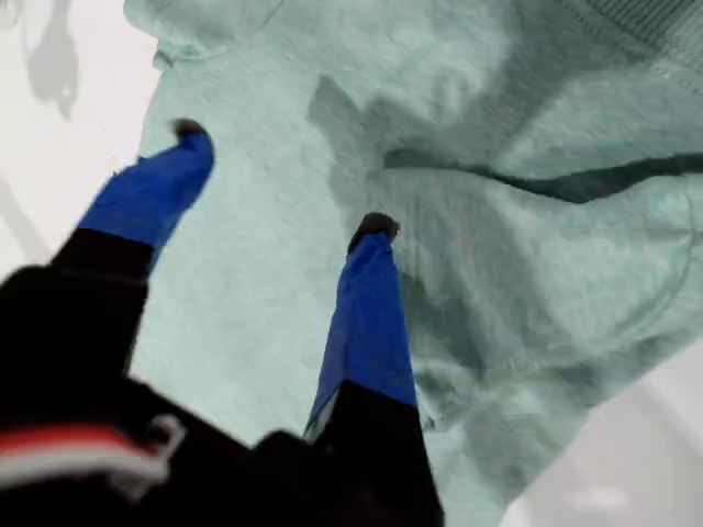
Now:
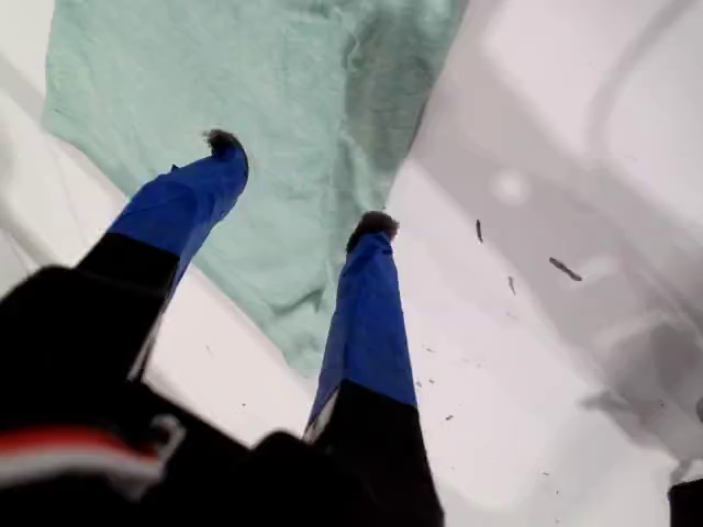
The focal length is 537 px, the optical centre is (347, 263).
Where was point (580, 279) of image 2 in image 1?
out of view
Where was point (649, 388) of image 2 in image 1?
out of view
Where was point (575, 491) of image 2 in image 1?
out of view
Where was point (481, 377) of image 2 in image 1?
out of view
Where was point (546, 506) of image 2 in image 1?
out of view
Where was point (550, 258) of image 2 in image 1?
out of view
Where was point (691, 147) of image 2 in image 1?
out of view
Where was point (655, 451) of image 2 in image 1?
out of view
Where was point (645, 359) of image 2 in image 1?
out of view
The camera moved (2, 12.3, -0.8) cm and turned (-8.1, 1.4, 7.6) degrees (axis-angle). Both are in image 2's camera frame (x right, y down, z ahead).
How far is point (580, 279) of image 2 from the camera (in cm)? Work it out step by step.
Same point in image 1: out of view, so can't triangulate
Depth: about 23.0 cm
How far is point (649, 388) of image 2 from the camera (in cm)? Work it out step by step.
Same point in image 1: out of view, so can't triangulate
Depth: about 23.7 cm
